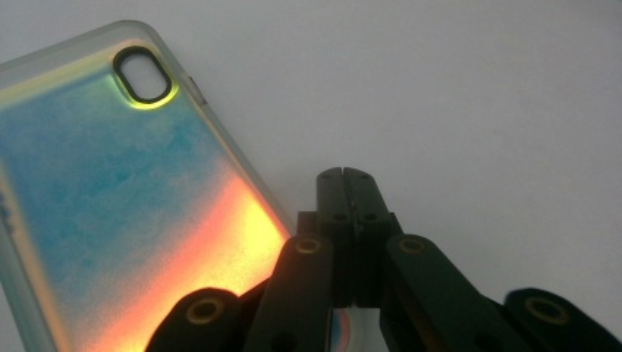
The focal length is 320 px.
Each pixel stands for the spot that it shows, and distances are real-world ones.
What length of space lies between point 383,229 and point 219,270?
47mm

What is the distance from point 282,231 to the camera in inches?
3.85

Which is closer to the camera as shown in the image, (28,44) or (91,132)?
(91,132)

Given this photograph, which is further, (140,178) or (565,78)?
(565,78)

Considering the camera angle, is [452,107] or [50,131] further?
[452,107]

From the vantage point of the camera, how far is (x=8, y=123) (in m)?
0.090

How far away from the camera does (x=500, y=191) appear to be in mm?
124

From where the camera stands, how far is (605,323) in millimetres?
103

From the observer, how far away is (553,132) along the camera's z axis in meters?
0.139

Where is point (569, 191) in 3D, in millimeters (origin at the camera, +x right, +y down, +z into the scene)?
(104, 6, 127)

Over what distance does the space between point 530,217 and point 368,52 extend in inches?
3.82

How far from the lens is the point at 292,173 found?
0.386ft

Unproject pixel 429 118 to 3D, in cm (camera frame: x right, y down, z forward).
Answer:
(5.0, -2.5, 13.5)

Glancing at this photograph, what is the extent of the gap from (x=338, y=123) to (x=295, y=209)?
0.043 meters

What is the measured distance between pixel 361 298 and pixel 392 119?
83 millimetres

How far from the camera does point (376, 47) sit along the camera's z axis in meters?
0.150

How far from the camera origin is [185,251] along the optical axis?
8.6 centimetres

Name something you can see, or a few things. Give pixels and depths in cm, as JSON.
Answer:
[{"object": "case", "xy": [110, 213], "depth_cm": 8.3}]
